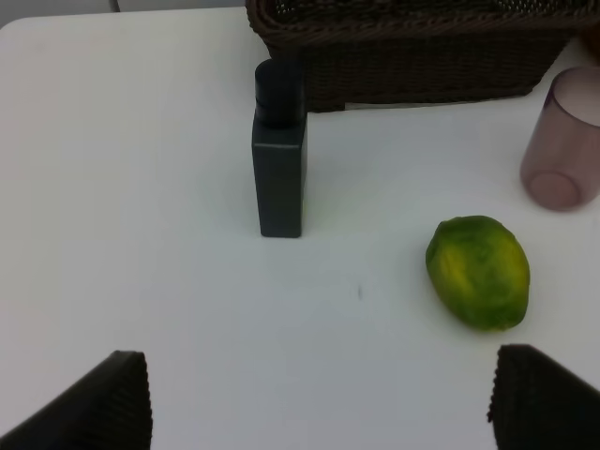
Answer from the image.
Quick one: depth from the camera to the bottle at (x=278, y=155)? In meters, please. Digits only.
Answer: 0.368
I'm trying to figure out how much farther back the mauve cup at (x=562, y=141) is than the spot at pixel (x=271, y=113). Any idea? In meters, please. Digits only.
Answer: 0.060
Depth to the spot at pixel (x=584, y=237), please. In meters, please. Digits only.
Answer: 0.453
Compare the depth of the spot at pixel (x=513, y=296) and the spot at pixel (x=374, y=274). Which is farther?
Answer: spot at pixel (x=374, y=274)
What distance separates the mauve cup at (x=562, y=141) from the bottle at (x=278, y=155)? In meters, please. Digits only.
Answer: 0.211
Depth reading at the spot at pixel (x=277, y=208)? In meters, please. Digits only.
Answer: 0.423
